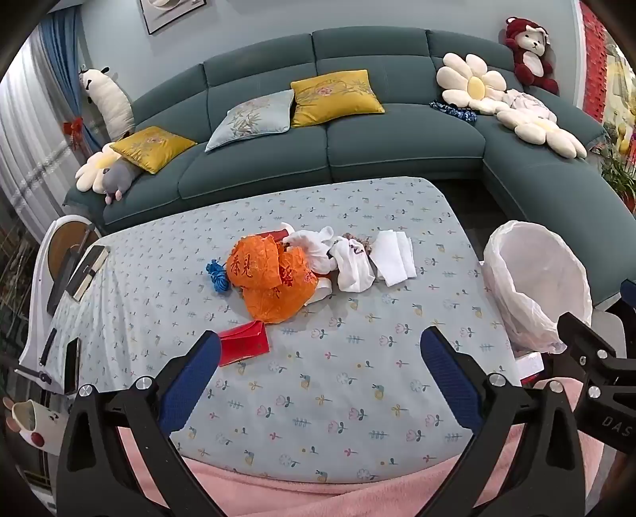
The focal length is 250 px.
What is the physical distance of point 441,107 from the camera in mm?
932

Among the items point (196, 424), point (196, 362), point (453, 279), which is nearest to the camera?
point (196, 362)

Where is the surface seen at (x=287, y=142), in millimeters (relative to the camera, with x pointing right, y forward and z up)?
(-131, 922, 476)

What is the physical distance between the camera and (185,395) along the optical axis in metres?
0.073

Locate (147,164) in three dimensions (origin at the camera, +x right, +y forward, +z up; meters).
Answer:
(-0.923, 1.011, 0.507)

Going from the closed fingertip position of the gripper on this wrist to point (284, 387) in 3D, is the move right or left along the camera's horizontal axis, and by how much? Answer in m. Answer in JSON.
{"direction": "left", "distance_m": 0.046}

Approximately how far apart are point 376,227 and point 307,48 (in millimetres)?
1320

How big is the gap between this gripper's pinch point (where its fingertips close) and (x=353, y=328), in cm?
22.0

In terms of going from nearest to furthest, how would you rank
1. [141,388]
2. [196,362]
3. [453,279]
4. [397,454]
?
[141,388]
[196,362]
[397,454]
[453,279]

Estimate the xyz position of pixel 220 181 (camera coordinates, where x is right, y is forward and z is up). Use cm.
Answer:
(-41.8, 94.8, 32.7)

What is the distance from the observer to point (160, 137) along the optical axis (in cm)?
110.7

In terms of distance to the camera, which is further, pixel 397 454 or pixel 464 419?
pixel 397 454

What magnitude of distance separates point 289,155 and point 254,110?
0.352 m

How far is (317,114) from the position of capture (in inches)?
38.17

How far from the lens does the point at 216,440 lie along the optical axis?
24.7 cm

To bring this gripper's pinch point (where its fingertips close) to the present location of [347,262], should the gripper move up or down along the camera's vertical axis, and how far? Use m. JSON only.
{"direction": "up", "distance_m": 0.029}

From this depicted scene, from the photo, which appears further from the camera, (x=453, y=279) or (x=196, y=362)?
(x=453, y=279)

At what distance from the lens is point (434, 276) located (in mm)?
364

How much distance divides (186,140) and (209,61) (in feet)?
1.831

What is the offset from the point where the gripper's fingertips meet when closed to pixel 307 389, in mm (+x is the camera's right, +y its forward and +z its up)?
(-15, 157, -137)

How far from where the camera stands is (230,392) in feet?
0.968

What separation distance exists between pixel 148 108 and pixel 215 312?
1.785 metres

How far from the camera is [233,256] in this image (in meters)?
0.398

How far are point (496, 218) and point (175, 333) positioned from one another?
1.333m

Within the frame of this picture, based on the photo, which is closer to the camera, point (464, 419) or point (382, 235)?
point (464, 419)

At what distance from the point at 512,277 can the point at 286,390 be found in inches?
21.16

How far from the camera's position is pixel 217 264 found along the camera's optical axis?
0.437 meters
